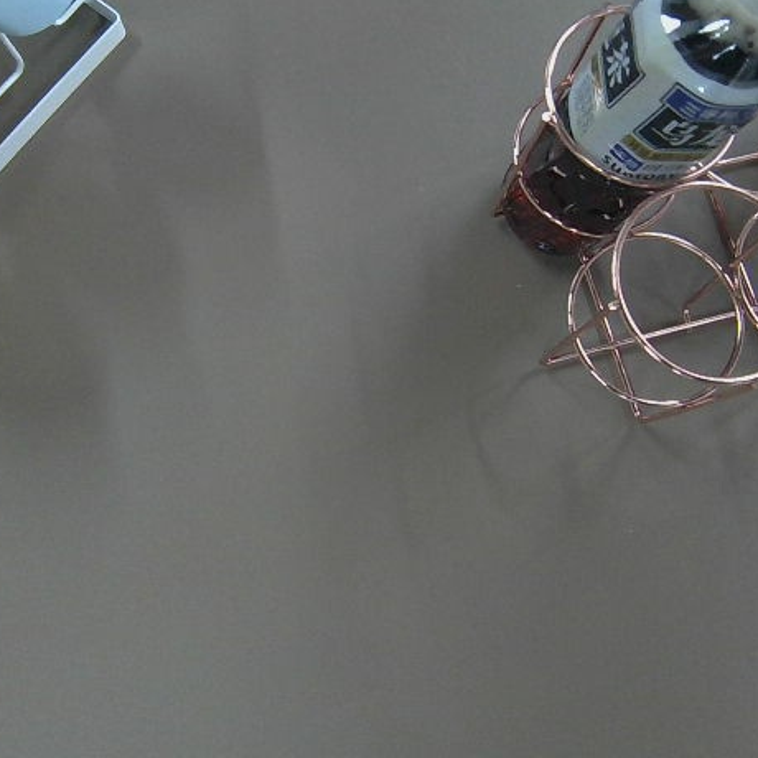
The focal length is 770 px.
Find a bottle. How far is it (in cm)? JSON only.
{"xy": [702, 50], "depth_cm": 25.5}
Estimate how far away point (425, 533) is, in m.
0.40
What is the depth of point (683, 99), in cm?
26.6
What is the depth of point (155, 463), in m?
0.40
